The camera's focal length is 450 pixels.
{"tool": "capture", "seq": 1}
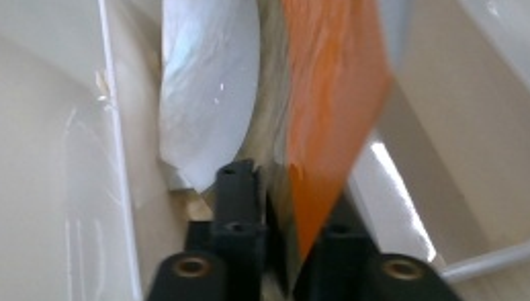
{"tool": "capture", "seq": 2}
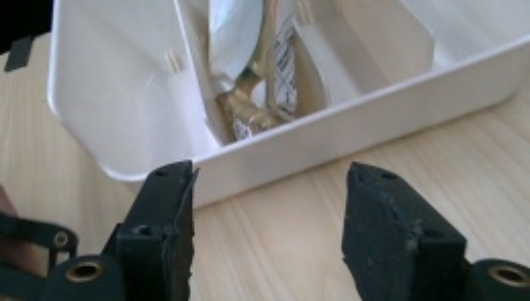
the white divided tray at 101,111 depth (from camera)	9.4 in
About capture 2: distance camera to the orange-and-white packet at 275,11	8.4 in
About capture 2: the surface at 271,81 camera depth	8.5 in
